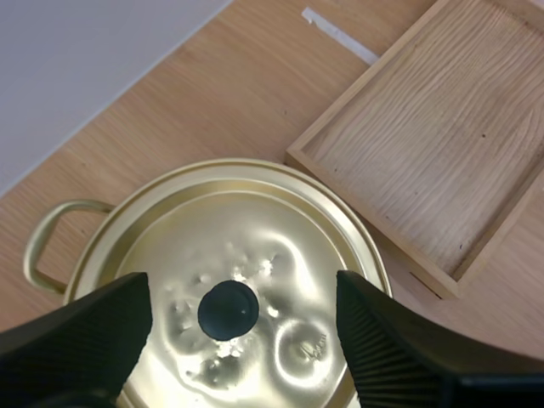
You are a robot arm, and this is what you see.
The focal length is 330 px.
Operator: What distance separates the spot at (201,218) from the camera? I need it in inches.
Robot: Close to 6.0 inches.
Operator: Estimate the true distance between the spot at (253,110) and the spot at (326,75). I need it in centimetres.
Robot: 6.4 centimetres
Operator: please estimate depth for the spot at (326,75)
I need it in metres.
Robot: Estimated at 0.253 metres.
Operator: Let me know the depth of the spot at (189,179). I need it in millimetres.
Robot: Estimated at 158 millimetres.
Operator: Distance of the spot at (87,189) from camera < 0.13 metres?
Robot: No.
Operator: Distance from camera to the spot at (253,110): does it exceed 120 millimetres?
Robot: Yes.
